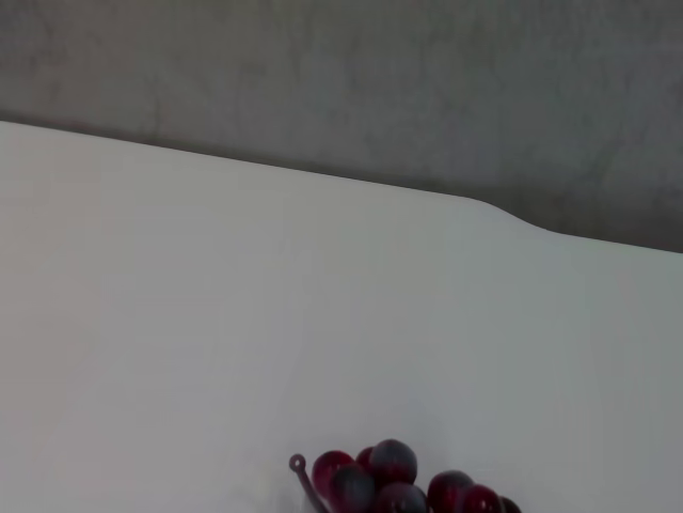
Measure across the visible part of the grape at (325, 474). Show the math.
Actual size ≈ 1.6 cm
Opposite edges: (315, 489), (341, 451)
Size in the image = √((341 − 315)² + (489 − 451)²) = 46 px
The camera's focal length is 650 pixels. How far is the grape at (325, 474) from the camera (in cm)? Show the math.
Distance = focal length × actual size ÷ size in the image = 650 × 1.6 ÷ 46 = 22.6 cm
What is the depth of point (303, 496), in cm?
26.6
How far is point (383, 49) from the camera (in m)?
0.39
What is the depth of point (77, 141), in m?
0.44
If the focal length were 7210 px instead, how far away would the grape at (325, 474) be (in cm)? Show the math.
Distance = focal length × actual size ÷ size in the image = 7210 × 1.6 ÷ 46 = 250.8 cm
